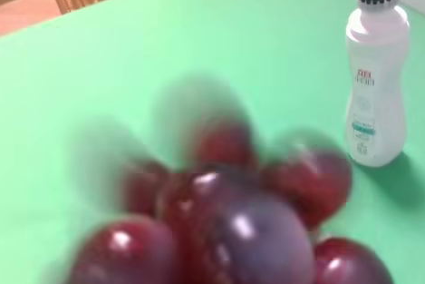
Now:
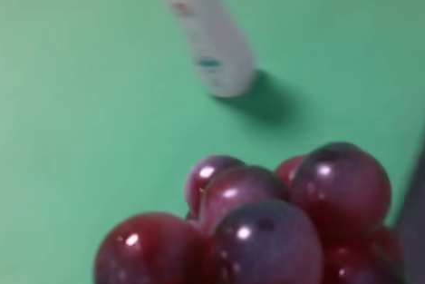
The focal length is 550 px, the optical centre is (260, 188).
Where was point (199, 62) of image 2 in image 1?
[352, 124]
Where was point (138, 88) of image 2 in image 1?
[278, 124]
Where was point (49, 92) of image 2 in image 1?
[196, 98]
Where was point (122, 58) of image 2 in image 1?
[272, 92]
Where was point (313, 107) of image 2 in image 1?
out of view
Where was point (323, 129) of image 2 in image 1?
out of view
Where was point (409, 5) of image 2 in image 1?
out of view
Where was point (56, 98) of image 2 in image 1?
[201, 106]
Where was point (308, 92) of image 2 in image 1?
out of view
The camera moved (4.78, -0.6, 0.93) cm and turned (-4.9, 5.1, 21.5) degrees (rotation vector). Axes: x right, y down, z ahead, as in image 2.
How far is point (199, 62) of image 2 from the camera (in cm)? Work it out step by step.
In image 1: (352, 124)
Lens distortion: small
With the camera's turn undone = (352, 124) rotated by (4.9, -5.1, -21.5) degrees = (266, 57)
Disparity in x = 266 - 199 = 67 px
Pixels from centre = 266 - 260 = 6 px
Depth = (focal length × move right - pixels from centre × move ahead) / disparity = (550 × 4.78 - 6 × 0.93) / 67 = (2629 - 5.58) / 67 = 2623.42 / 67 = 39.2 cm
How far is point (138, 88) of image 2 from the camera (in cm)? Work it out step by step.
In image 1: (278, 124)
Lens distortion: small
With the camera's turn undone = (278, 124) rotated by (4.9, -5.1, -21.5) degrees = (196, 84)
Disparity in x = 196 - 138 = 58 px
Pixels from centre = 196 - 260 = -64 px
Depth = (focal length × move right - pixels from centre × move ahead) / disparity = (550 × 4.78 - (-64) × 0.93) / 58 = (2629 - (-59.52)) / 58 = 2688.52 / 58 = 46.4 cm
